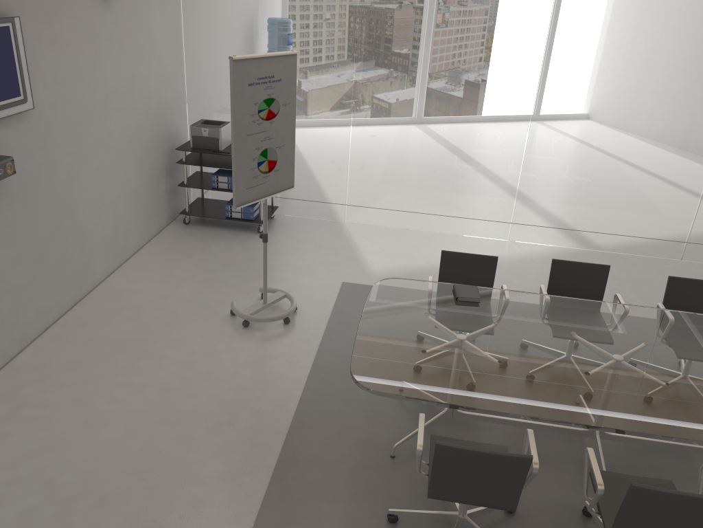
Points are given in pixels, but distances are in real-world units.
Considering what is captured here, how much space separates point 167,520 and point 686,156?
19.4 feet

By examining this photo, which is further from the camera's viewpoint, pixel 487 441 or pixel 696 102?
pixel 696 102

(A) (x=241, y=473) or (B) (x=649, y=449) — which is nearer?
(A) (x=241, y=473)

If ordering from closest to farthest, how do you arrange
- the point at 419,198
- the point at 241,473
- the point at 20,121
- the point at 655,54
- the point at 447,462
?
the point at 447,462
the point at 241,473
the point at 20,121
the point at 655,54
the point at 419,198

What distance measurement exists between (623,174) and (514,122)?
1.29 meters

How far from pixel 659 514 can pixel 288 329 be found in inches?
119

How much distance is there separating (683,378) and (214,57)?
5.40 m

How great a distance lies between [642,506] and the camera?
8.42 ft

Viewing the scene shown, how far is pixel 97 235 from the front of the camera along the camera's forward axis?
5.31m

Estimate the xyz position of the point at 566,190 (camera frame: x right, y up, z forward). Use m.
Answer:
(2.32, 0.80, 6.58)

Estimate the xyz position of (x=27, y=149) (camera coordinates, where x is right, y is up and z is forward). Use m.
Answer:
(-2.26, 0.80, 4.24)

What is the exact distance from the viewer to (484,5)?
5.95 m

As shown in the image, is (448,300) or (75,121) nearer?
(448,300)

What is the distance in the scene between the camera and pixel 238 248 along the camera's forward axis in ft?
20.6

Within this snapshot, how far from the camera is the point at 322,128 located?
6.70 m

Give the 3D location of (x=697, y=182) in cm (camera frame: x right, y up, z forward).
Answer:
(360, 85, 634)

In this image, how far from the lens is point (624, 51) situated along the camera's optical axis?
5.93 m

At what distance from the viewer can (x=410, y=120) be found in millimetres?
6520

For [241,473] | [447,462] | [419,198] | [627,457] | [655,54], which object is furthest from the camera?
[419,198]

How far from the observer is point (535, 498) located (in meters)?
3.46

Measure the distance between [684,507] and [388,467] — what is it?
1.60 metres

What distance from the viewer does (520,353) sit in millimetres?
3502

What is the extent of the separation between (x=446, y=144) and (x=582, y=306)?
3.01 meters
